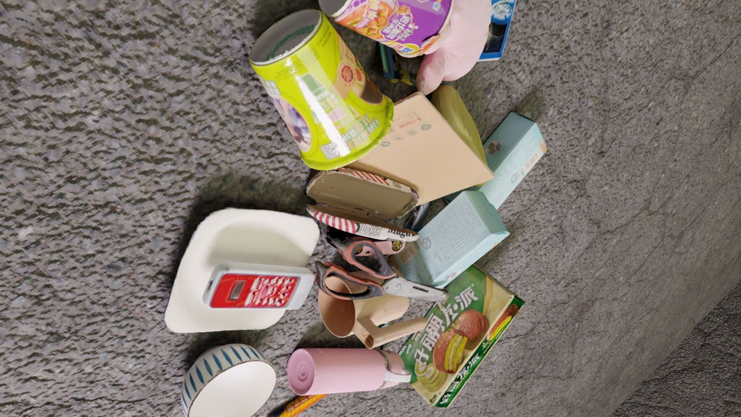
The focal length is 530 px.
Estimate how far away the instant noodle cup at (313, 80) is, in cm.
51.4
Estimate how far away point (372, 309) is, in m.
0.692
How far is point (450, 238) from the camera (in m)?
0.733
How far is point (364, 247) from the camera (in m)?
0.691
